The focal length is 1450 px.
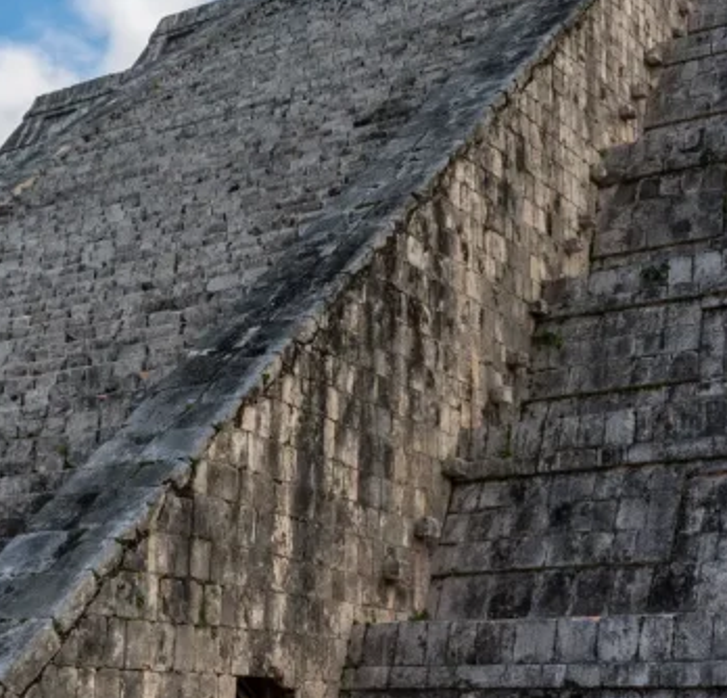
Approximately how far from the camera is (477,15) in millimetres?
14724

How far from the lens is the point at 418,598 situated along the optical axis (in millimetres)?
9909

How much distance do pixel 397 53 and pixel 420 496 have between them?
5931 mm

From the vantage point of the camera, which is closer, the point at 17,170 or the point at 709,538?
the point at 709,538

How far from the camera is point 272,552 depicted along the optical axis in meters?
8.74

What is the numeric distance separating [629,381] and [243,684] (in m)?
3.68

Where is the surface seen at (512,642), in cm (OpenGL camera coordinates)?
(88, -175, -875)

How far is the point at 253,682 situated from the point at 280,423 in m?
1.58

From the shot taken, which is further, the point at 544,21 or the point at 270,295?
the point at 544,21

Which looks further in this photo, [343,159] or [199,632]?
[343,159]

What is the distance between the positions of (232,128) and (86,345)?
4056mm

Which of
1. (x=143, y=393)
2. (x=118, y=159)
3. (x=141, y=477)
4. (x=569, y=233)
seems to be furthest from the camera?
(x=118, y=159)

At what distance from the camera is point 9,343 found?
11.4m

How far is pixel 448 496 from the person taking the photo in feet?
34.2

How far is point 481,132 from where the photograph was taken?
1152cm

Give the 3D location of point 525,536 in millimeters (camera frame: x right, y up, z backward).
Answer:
(1079, -1250, -9828)

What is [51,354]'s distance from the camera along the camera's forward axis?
10923 mm

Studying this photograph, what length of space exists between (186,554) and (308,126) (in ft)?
20.9

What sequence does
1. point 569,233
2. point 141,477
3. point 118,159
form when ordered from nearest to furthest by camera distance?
point 141,477 < point 569,233 < point 118,159

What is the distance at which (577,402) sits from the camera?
10.8m

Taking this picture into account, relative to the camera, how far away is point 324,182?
1218cm

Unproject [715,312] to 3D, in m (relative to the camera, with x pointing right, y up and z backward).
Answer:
(2.58, 0.27, -10.81)

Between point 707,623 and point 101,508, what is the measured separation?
3.41 meters
